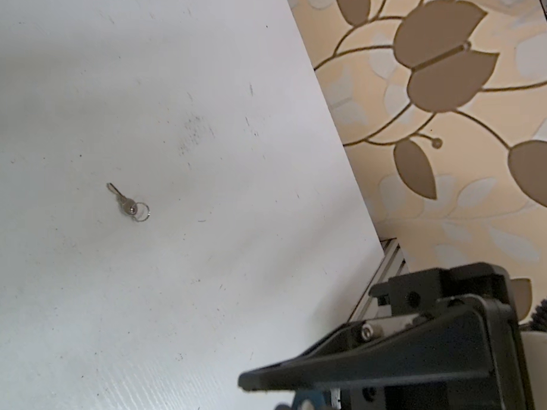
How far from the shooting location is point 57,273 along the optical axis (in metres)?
0.290

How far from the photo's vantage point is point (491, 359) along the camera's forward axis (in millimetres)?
125

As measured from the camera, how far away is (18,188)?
284 mm

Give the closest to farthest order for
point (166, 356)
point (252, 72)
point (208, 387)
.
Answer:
point (166, 356) → point (208, 387) → point (252, 72)

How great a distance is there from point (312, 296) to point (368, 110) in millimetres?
330

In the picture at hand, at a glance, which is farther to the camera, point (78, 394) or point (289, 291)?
point (289, 291)

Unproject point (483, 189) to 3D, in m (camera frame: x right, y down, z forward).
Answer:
(0.341, -0.023, 0.614)

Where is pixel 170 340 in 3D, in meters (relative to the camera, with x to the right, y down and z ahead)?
(-0.084, 0.105, 0.342)

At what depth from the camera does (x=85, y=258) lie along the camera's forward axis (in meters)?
0.306

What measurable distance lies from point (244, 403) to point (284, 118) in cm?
32.3

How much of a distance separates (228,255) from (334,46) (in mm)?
417

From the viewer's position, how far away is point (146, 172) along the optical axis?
1.177 ft

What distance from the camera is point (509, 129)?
0.562 meters

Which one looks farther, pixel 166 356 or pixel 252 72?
pixel 252 72

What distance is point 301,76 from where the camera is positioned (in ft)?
1.914

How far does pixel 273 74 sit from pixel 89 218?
0.311 m

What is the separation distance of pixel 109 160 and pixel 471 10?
1.669 feet

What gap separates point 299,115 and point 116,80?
265 millimetres

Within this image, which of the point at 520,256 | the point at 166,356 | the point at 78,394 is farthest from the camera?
the point at 520,256

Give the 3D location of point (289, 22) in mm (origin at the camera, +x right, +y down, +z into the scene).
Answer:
(26, -252, 589)

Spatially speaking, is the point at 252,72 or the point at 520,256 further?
the point at 520,256

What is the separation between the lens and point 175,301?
35.3 cm

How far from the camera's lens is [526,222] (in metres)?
0.597
